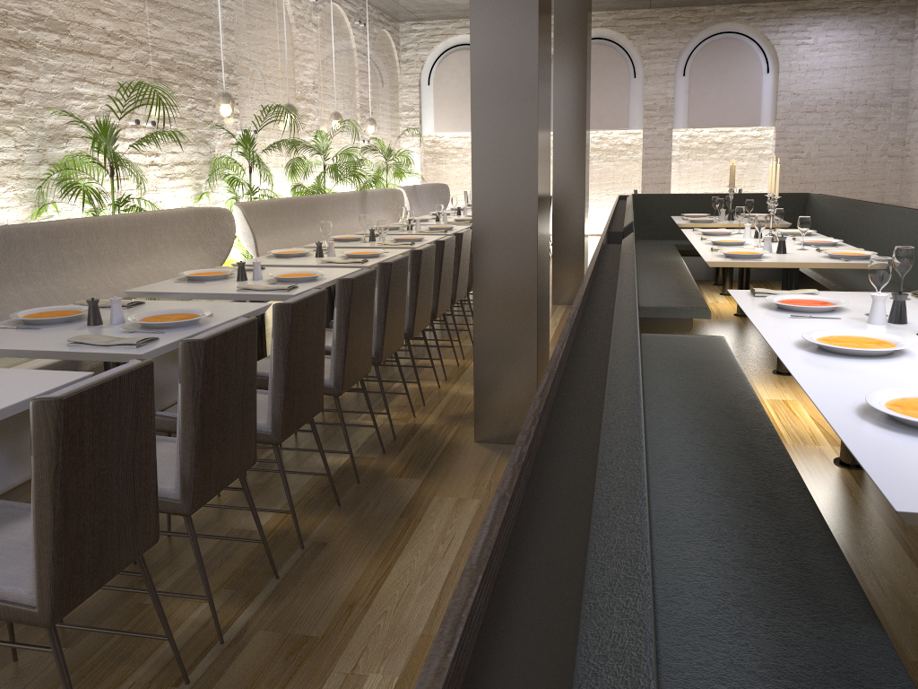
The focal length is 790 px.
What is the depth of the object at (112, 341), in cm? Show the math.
Endpoints: (67, 339), (157, 339)
Physical size ~ 32.1 cm
Size in pixels = 157 - 67 = 90 px
Distance from the camera = focal length * physical size / size in pixels = 790 * 32.1 / 90 = 281.8 cm
